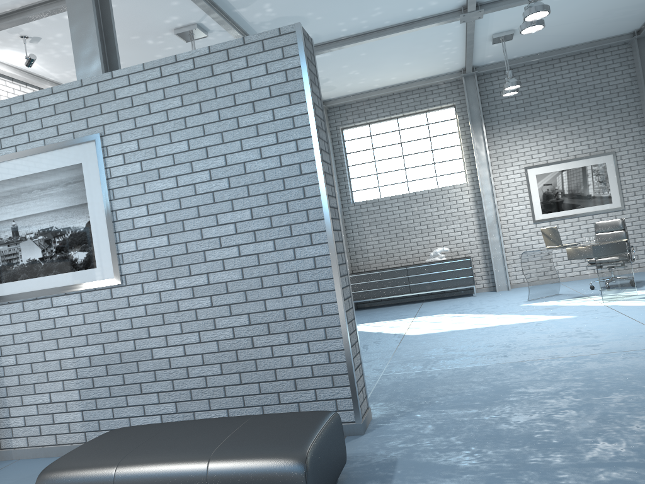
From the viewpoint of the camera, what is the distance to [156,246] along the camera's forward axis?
3.63 metres

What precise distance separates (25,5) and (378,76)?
566cm

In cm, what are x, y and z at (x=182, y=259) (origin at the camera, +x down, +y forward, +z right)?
(12, 359, -90)

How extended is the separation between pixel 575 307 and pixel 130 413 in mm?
5358

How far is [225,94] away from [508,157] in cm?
765

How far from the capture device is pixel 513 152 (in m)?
10.0

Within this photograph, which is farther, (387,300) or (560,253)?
(387,300)

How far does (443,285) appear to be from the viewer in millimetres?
9822

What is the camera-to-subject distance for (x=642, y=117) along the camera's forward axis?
31.2 feet

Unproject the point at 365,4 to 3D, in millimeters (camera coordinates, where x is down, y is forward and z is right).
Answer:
(-2857, 6729, 512)

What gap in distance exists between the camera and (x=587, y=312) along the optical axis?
635cm

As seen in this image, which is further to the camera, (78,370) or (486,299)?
(486,299)

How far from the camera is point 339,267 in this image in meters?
3.42

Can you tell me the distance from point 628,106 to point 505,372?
7330 millimetres

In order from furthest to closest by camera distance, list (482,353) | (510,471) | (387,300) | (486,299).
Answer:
(387,300), (486,299), (482,353), (510,471)

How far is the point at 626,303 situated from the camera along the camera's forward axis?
6554mm

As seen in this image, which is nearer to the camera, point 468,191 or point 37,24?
point 37,24

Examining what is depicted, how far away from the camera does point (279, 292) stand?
3429 millimetres

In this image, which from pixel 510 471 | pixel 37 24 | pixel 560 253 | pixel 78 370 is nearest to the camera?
pixel 510 471

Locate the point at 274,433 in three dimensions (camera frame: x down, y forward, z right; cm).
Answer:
(84, 244, -21)

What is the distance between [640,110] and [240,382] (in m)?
8.99

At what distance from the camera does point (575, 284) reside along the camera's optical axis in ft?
30.1

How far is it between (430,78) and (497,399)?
7.71 metres
